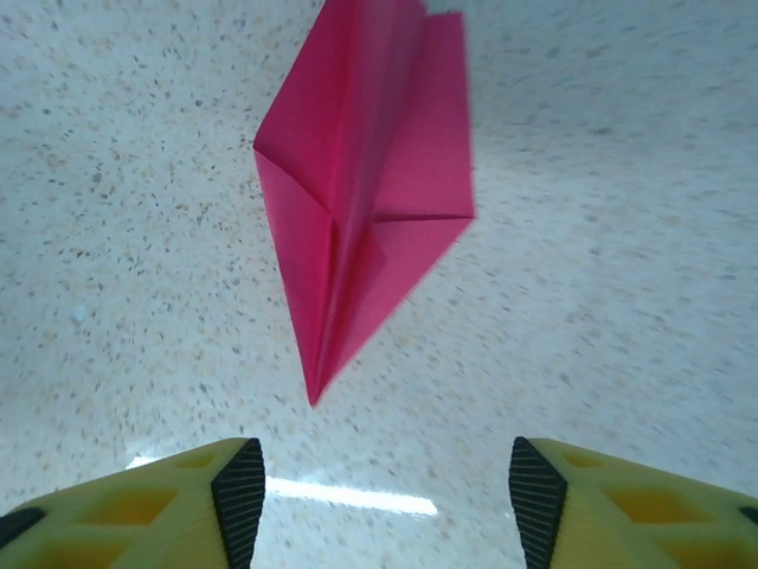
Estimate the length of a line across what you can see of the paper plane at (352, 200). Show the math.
True span ≈ 10.5 cm
Opposite edges: (266, 205), (473, 195)
Span in the image = √((473 − 266)² + (205 − 195)²) = 207 px
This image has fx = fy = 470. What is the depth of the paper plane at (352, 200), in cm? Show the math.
Distance from the camera = focal length × true span / span in the image = 470 × 10.5 / 207 = 23.8 cm
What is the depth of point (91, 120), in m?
0.227
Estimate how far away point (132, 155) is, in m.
0.229
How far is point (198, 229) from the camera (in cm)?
23.3
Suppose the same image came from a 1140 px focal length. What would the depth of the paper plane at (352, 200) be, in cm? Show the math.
Distance from the camera = focal length × true span / span in the image = 1140 × 10.5 / 207 = 57.8 cm
